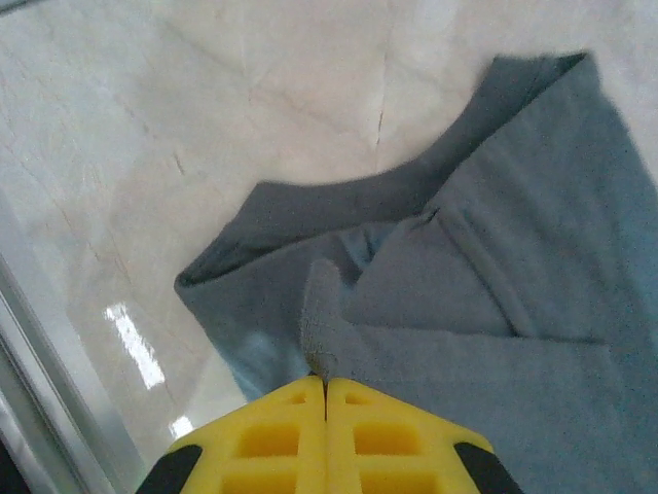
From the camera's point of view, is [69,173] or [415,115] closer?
[69,173]

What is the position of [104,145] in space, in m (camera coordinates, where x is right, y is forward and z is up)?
(-0.106, 0.194, 0.050)

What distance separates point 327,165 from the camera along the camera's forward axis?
208 millimetres

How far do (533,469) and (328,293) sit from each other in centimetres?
13.6

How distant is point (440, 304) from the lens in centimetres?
20.3

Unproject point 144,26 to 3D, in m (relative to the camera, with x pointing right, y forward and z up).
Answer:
(-0.089, 0.199, 0.110)

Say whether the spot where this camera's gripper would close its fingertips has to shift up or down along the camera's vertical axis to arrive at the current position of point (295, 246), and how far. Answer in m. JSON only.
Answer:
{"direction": "up", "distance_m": 0.036}

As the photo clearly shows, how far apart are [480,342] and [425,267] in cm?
4.7

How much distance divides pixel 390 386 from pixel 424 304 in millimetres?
43

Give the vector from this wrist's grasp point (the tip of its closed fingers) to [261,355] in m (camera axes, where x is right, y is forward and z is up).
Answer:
(-0.029, 0.094, -0.014)

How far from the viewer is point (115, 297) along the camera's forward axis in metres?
0.193

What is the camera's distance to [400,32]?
215 millimetres

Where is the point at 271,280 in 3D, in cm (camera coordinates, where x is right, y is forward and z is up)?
(-2.4, 19.0, -1.5)

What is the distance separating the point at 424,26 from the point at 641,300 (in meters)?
0.188

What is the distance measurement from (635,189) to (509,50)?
0.342 feet

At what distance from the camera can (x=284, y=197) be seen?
0.202 metres

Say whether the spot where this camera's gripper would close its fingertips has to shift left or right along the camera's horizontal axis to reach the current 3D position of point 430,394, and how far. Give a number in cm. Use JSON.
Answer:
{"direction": "right", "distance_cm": 5.0}

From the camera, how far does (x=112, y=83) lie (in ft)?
0.642

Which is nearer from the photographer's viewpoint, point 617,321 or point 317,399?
point 317,399

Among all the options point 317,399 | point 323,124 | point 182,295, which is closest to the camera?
point 317,399

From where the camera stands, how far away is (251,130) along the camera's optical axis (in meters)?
0.203

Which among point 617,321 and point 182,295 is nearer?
point 182,295

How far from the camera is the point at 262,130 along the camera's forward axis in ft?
0.669

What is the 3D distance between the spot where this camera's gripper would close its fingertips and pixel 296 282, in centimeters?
10.1

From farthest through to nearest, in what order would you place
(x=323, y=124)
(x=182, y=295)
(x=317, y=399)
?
(x=323, y=124) → (x=182, y=295) → (x=317, y=399)

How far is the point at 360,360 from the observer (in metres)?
0.188

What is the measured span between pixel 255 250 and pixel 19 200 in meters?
0.114
